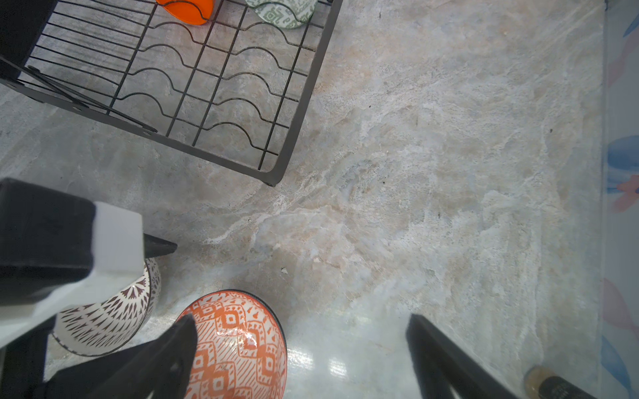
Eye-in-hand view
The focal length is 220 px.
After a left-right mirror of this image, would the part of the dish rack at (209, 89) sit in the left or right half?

Right

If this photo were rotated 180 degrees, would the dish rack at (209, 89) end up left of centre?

No

